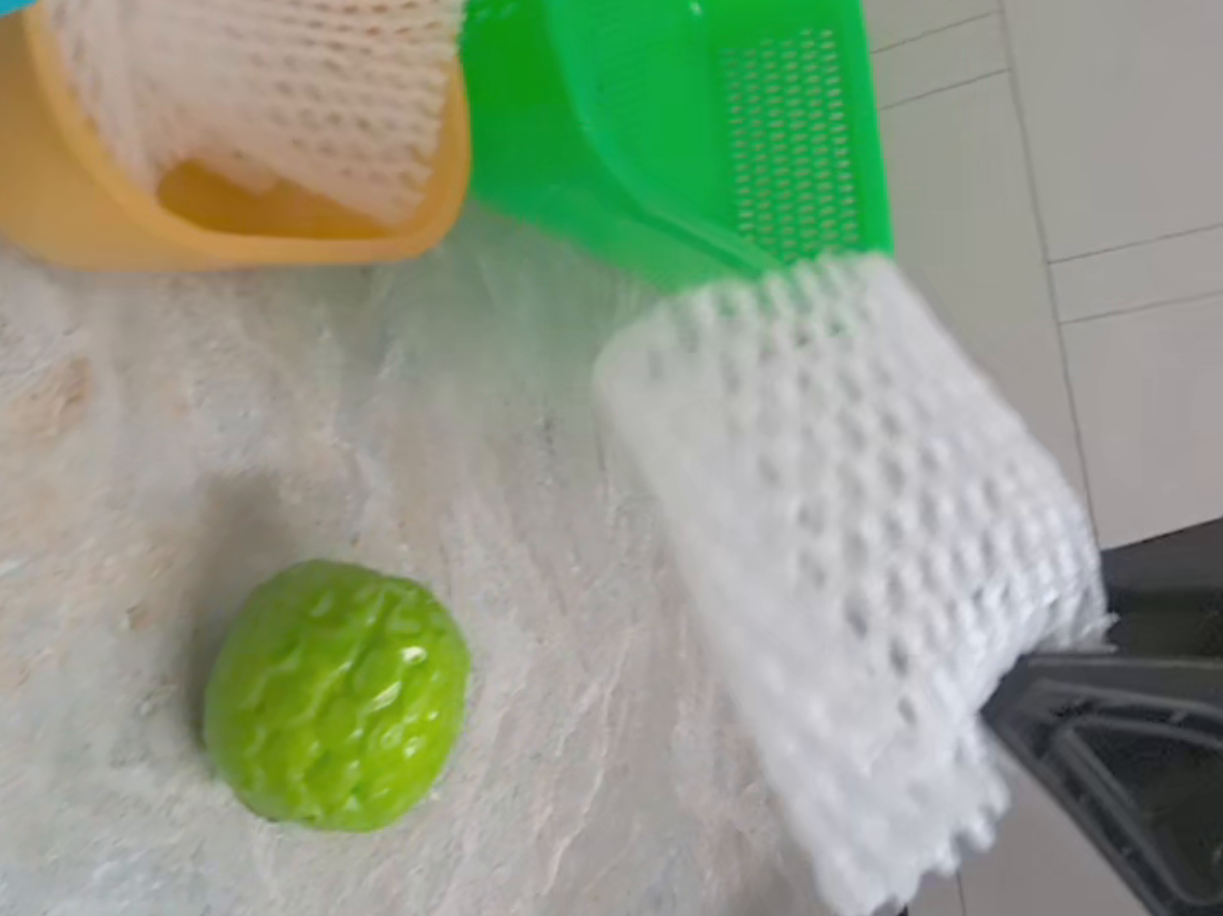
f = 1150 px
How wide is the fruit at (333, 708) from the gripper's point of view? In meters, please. 0.067 meters.
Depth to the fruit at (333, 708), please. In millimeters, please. 297 millimeters.
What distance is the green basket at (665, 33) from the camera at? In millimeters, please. 675 millimeters.
